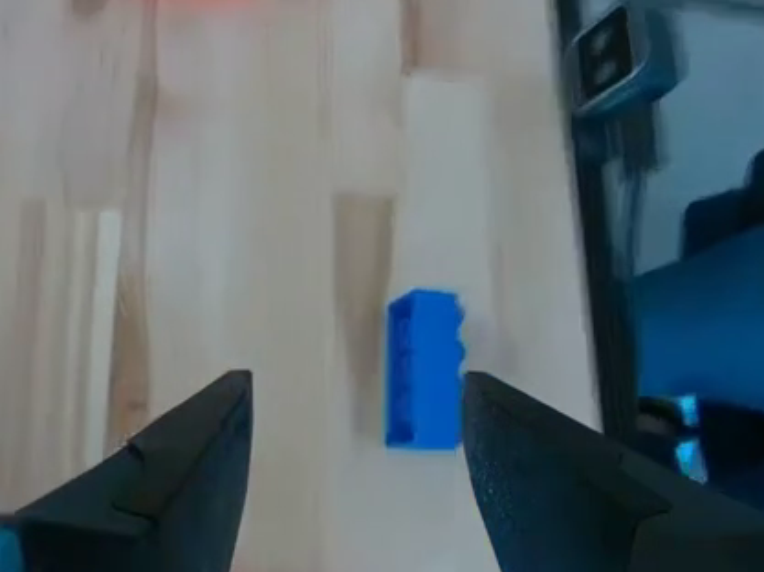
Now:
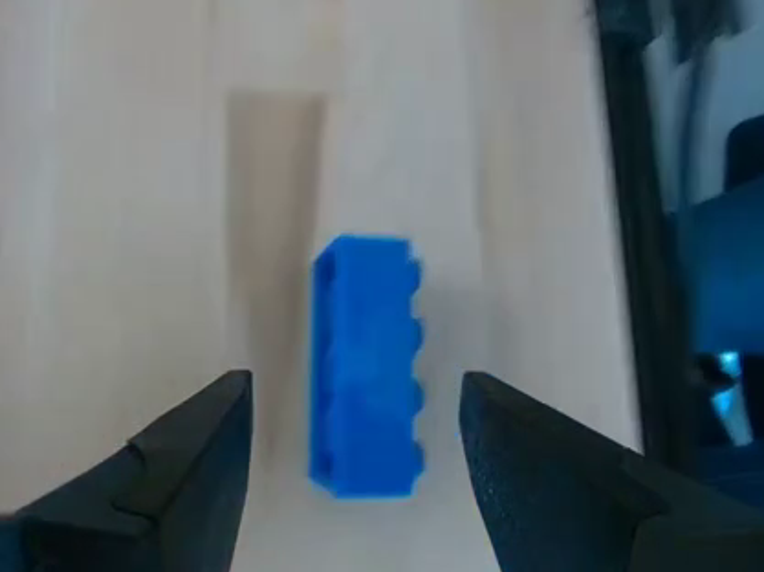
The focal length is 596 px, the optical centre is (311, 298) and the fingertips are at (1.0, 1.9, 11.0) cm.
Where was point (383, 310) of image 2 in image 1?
[441, 338]
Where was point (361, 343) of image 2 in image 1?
[429, 356]
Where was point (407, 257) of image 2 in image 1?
[456, 305]
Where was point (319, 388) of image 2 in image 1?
[394, 384]
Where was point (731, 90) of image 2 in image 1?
[660, 202]
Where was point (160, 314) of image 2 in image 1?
[292, 333]
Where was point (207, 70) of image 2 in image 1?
[318, 175]
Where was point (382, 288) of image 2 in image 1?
[440, 324]
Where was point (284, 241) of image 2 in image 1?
[370, 290]
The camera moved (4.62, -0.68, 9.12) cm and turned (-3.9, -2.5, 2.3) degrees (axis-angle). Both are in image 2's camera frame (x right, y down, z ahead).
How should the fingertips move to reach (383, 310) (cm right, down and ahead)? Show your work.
Match in image 1: (441, 338)
Lens distortion: small
Without the rotation = (441, 338) rotated by (3.9, 2.5, -2.3) degrees = (469, 292)
Parallax in x = 469 - 383 = 86 px
Pixels from centre = 469 - 311 = 158 px
Depth = (focal length × move right - pixels from centre × move ahead) / parallax = (596 × 4.62 - 158 × 9.12) / 86 = (2753.52 - 1440.96) / 86 = 1312.56 / 86 = 15.3 cm
Right of the camera = (x - centre x) × depth / focal length = (383 - 311) × 15.3 / 596 = 1.8 cm
Down from the camera = (y - centre y) × depth / focal length = (310 - 298) × 15.3 / 596 = 0.3 cm
Offset = (right, down, depth) - fingertips = (1.8, 0.3, 15.3) - (1.0, 1.9, 11.0) = (0.8, -1.6, 4.3) cm
Between the fingers? no
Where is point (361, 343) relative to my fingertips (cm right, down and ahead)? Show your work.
Match in image 1: (429, 356)
Lens distortion: small
Without the rotation = (429, 356) rotated by (3.9, 2.5, -2.3) degrees = (457, 310)
Parallax in x = 457 - 361 = 96 px
Pixels from centre = 457 - 311 = 146 px
Depth = (focal length × move right - pixels from centre × move ahead) / parallax = (596 × 4.62 - 146 × 9.12) / 96 = (2753.52 - 1331.52) / 96 = 1422 / 96 = 14.8 cm
Right of the camera = (x - centre x) × depth / focal length = (361 - 311) × 14.8 / 596 = 1.2 cm
Down from the camera = (y - centre y) × depth / focal length = (343 - 298) × 14.8 / 596 = 1.1 cm
Offset = (right, down, depth) - fingertips = (1.2, 1.1, 14.8) - (1.0, 1.9, 11.0) = (0.2, -0.8, 3.8) cm
Between the fingers? no
